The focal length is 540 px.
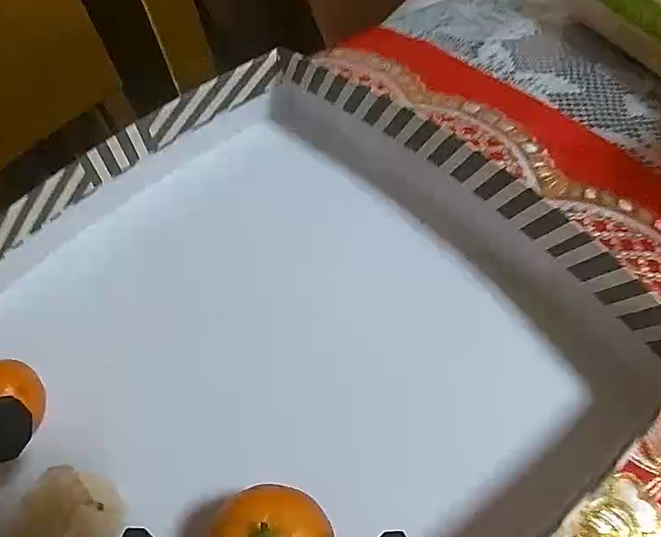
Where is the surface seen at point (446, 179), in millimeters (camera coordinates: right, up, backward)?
(46, 36, -207)

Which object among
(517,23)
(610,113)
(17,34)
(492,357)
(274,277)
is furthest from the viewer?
(17,34)

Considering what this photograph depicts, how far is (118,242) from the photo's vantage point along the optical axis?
22.8 cm

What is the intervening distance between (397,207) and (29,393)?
161mm

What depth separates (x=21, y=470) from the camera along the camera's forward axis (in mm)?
164

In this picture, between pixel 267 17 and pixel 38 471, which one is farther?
pixel 267 17

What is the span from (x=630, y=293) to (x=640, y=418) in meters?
0.039

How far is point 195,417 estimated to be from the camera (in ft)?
0.564

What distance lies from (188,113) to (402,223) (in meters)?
0.109

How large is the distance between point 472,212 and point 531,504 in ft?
0.352

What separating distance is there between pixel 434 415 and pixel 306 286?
69mm

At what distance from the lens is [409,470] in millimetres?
155

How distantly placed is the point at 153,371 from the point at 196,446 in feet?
0.117

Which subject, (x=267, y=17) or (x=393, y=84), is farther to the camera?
(x=267, y=17)

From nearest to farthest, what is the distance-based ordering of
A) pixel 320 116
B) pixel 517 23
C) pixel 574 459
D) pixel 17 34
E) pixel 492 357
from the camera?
pixel 574 459
pixel 492 357
pixel 320 116
pixel 517 23
pixel 17 34

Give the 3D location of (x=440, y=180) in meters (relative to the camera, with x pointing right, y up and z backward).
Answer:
(0.044, 0.036, -0.209)

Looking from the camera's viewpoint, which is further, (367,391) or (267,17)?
(267,17)

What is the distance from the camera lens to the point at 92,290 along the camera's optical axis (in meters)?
0.213

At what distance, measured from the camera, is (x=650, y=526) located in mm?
137

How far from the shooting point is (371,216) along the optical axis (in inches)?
8.71

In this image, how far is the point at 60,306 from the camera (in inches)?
8.27

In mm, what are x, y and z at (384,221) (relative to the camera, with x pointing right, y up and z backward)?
(22, 20, -218)

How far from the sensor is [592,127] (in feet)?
0.864
